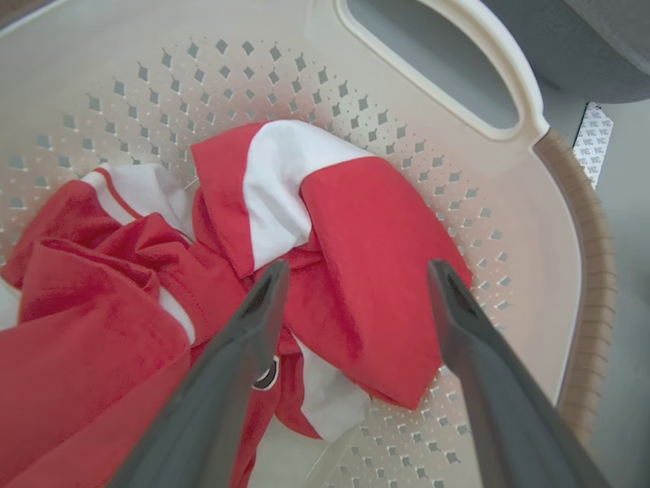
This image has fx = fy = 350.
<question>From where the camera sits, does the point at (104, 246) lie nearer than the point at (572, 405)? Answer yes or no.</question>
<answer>No</answer>
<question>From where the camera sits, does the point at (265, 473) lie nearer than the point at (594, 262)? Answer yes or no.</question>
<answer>No</answer>
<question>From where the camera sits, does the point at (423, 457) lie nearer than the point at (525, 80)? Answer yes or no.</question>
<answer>No</answer>
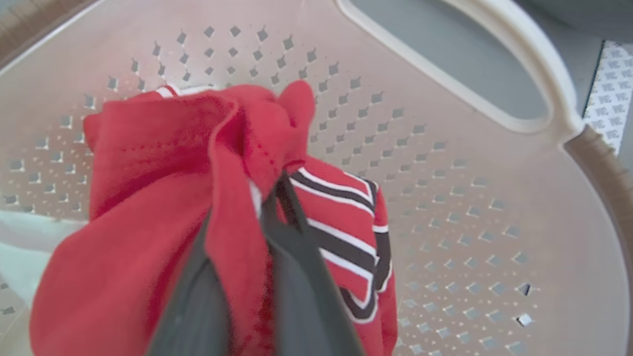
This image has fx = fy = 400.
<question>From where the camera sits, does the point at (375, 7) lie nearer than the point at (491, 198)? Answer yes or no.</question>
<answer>No</answer>
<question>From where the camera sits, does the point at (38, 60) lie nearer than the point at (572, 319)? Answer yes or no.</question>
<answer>Yes</answer>
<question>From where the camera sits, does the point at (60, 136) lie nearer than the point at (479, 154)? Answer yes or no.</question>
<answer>Yes</answer>
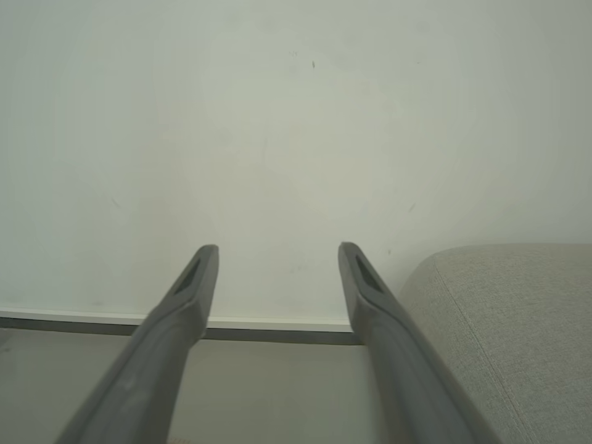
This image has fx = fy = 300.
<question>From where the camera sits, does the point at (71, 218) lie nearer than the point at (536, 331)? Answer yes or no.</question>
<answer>No</answer>
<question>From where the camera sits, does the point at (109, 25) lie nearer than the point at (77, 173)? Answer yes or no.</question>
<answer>Yes</answer>
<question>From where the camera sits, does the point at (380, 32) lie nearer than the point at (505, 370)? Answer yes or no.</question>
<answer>No</answer>
